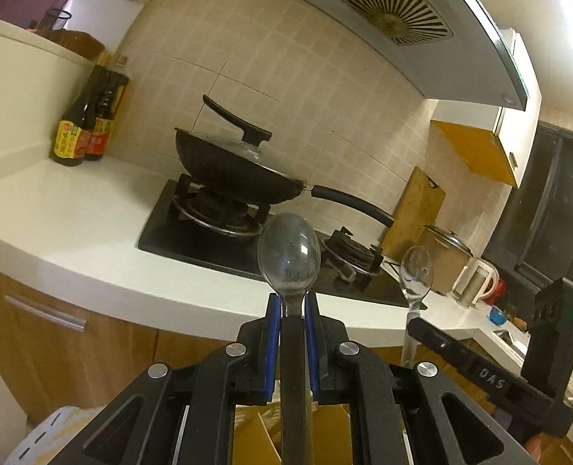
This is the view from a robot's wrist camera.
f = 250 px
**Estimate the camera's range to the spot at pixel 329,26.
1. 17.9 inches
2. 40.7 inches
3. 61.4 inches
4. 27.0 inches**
4

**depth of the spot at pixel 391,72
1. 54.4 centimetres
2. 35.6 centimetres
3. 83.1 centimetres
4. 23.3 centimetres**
3

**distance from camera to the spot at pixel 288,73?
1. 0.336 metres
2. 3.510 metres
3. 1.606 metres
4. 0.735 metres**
4

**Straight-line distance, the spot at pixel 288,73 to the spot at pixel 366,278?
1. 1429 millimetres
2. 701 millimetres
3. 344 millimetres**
2

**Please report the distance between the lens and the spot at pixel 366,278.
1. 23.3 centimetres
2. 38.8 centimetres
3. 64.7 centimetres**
3

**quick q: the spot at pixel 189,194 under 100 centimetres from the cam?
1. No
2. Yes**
2

